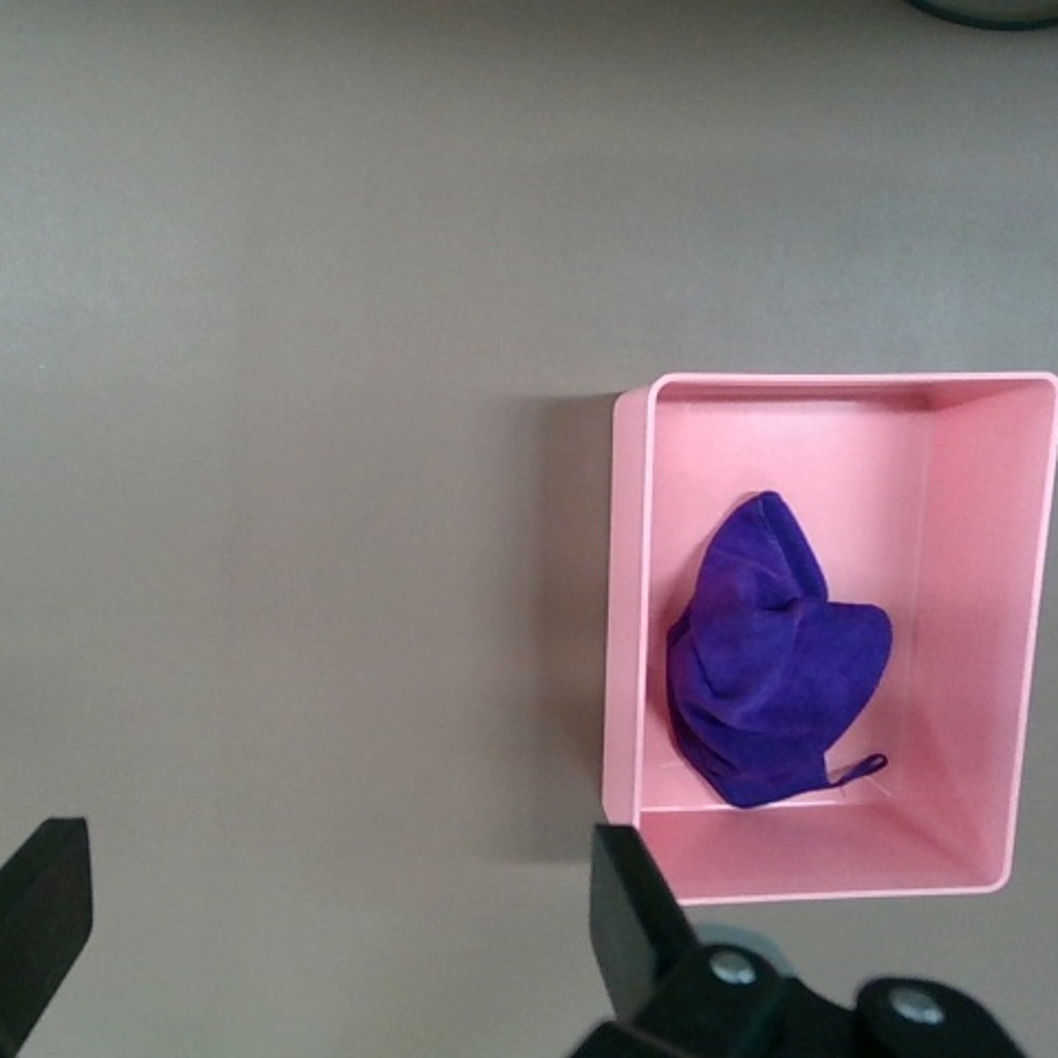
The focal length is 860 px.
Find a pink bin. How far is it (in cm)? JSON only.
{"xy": [627, 618], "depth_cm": 53.5}
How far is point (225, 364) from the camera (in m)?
0.554
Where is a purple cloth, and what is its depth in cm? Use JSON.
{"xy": [765, 664], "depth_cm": 54.3}
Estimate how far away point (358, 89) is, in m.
0.532
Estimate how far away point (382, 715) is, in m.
0.598
